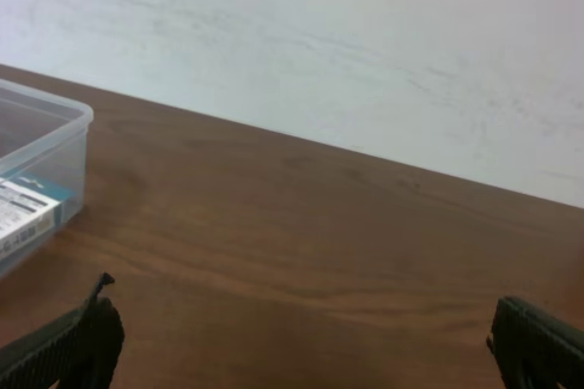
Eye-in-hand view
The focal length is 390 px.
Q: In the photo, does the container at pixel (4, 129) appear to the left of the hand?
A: yes
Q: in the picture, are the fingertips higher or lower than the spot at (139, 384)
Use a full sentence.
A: The fingertips are higher in the picture.
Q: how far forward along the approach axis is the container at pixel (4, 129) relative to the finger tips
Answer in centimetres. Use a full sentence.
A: The remaining forward travel before the fingers are even with the container at pixel (4, 129) is 25.2 centimetres.
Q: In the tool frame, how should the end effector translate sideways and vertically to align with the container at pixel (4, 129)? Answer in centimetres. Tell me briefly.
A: Shift 26.2 centimetres left and 2.2 centimetres down.
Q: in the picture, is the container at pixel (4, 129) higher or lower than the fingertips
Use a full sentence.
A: The container at pixel (4, 129) is higher in the picture.
